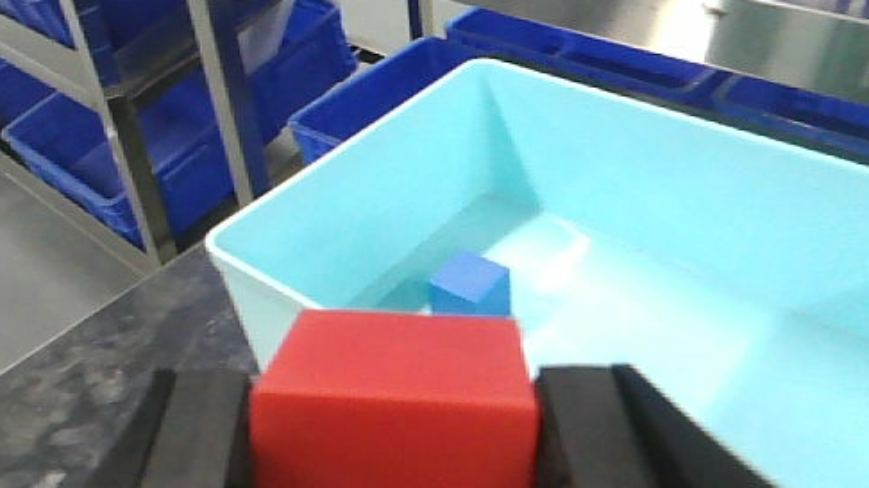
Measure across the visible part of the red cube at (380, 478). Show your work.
Physical size ≈ 3.3 cm
Edges: (256, 478), (531, 478)
Apparent size = 531 - 256 = 275 px
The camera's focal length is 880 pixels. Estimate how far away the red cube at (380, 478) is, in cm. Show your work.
Distance from the camera = focal length × physical size / apparent size = 880 × 3.3 / 275 = 10.6 cm
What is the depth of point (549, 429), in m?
0.103
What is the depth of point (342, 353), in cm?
11.7
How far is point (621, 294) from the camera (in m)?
0.512
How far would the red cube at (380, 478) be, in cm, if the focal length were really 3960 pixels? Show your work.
Distance from the camera = focal length × physical size / apparent size = 3960 × 3.3 / 275 = 47.5 cm
